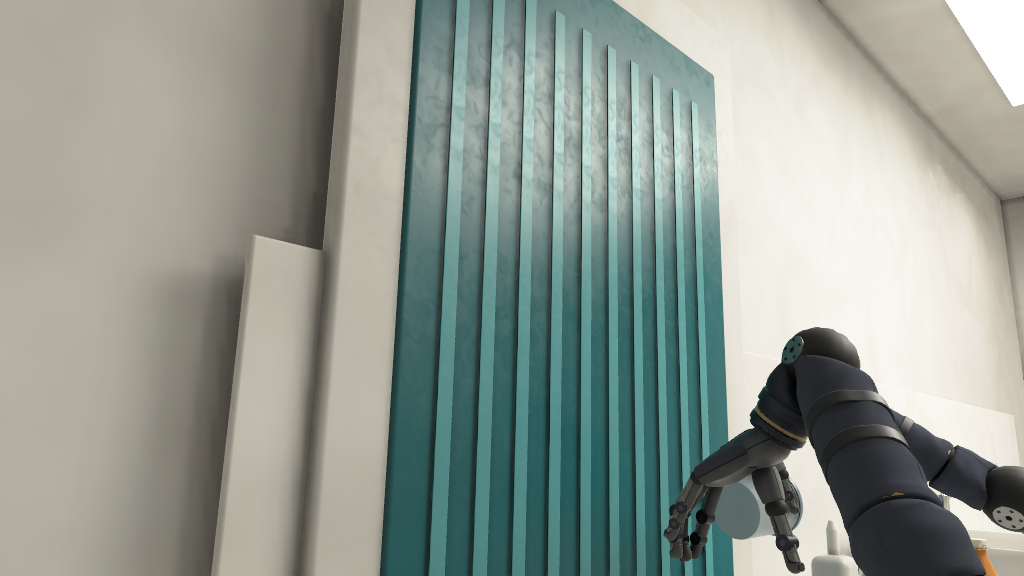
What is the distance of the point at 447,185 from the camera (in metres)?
1.067

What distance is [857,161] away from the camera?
9.102ft

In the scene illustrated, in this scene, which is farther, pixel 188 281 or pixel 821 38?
pixel 821 38

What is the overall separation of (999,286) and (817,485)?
3242 mm

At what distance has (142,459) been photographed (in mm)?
828

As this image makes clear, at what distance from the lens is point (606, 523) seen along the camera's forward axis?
4.030ft

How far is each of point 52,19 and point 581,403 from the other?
90.6cm

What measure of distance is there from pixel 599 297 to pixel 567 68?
427 millimetres

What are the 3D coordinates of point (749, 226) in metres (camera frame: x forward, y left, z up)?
(2.029, -0.670, 0.173)

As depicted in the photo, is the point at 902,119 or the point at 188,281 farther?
the point at 902,119

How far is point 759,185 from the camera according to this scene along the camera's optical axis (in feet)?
6.935

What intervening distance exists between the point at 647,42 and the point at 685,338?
0.639 meters

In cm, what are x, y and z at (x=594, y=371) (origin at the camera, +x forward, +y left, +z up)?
(126.2, -14.5, -14.6)

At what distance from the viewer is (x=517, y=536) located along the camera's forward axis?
1069 mm

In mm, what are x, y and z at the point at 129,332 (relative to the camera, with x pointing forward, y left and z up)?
(836, 445, -52)

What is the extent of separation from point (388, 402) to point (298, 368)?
0.128 meters

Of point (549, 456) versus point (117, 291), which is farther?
point (549, 456)

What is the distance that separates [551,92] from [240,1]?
0.534m

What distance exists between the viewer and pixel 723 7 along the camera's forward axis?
2.106 meters

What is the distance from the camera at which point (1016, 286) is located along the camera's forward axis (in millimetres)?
4562

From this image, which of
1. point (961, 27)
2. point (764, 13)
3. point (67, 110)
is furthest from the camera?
point (961, 27)

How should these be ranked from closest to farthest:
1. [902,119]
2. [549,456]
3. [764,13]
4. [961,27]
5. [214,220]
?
1. [214,220]
2. [549,456]
3. [764,13]
4. [961,27]
5. [902,119]

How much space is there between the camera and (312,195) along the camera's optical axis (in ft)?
3.398
